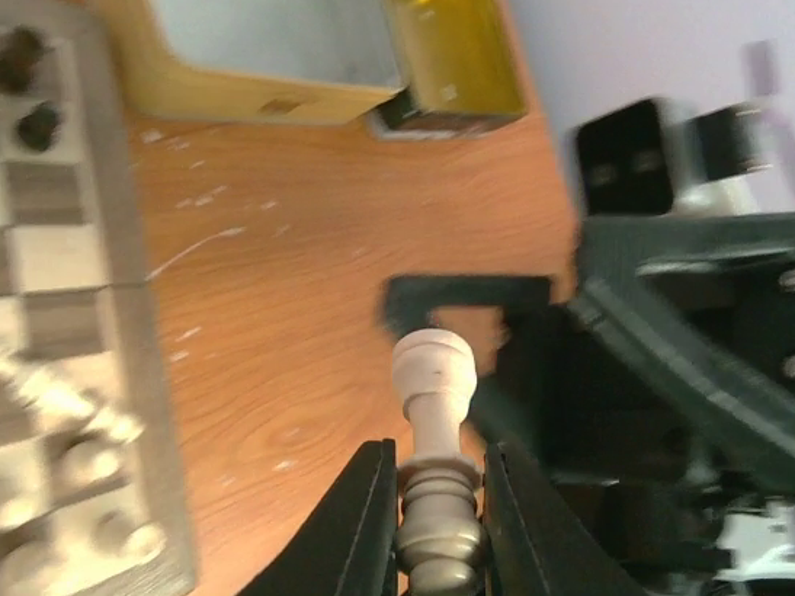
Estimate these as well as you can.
What's the distance to the board from the camera position?
about 230mm
What gripper opening do I need for the pawn at column 37, row 130?
about 15mm
distance camera the pawn at column 37, row 130
about 237mm
